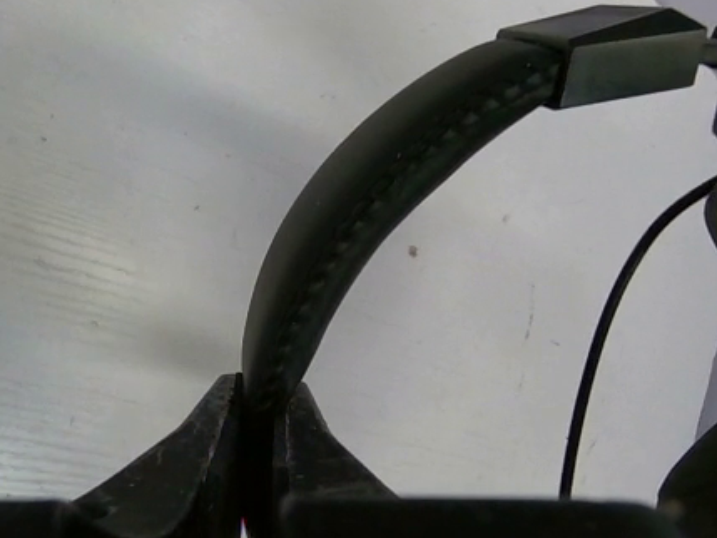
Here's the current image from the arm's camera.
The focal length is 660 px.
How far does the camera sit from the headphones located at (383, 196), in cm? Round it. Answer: 11 cm
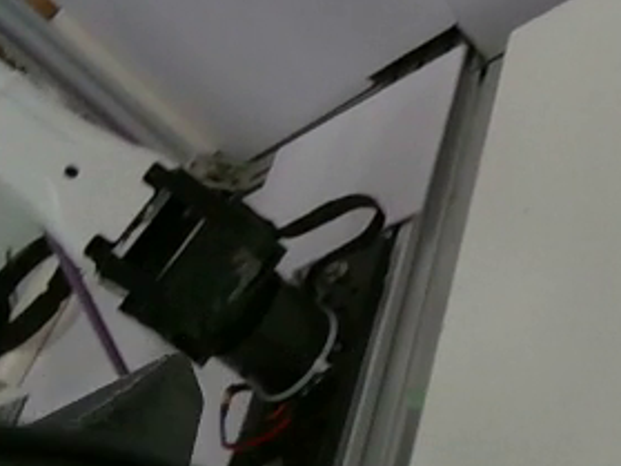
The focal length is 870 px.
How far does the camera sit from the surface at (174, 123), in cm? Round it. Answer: 85 cm
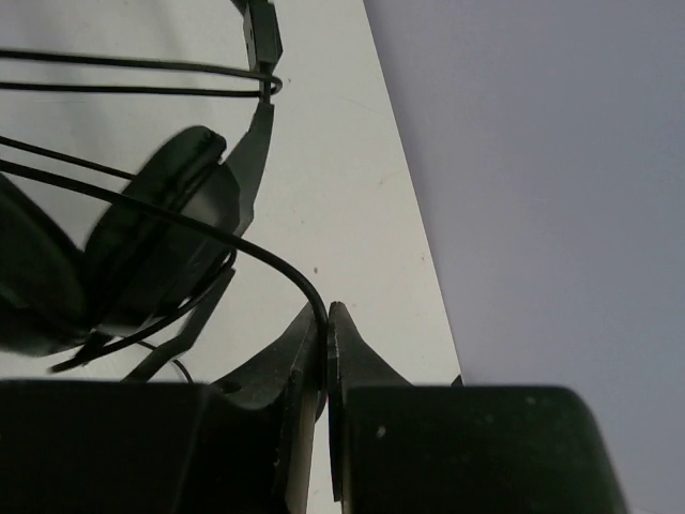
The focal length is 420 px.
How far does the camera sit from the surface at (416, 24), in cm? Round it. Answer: 52 cm
